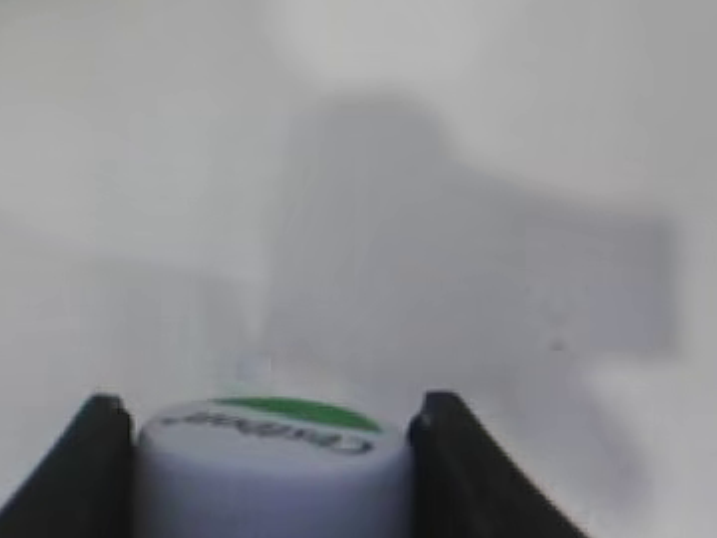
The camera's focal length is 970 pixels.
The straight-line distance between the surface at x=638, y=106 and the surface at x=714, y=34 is 1.5 centimeters.
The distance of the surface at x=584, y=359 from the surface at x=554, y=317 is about 0.8 centimeters.
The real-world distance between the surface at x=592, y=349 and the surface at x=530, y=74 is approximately 4.3 centimeters.
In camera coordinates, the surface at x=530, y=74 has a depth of 14.9 centimeters.
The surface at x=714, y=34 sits 15.0 centimeters from the camera.
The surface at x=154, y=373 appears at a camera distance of 14.9 centimeters.
